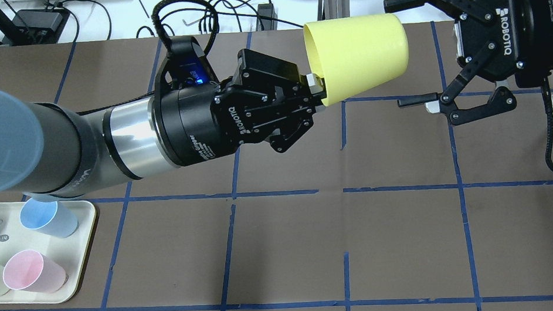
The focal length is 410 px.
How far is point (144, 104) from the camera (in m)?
0.392
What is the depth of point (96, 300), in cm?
81.4
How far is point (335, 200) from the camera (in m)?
0.874
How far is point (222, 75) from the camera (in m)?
0.385
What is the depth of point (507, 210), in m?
0.842
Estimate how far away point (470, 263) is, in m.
0.805
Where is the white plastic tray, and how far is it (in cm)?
(13, 236), 87.7 cm
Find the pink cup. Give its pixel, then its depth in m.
(26, 270), 0.806 m
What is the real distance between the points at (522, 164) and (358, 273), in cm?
42.8
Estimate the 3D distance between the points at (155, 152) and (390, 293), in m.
0.537
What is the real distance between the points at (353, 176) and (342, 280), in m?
0.231
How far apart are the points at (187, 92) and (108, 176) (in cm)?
11.4
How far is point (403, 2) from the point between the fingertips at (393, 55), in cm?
4.7
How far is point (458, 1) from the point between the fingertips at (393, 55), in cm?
7.3
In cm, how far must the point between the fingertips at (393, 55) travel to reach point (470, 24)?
7.3
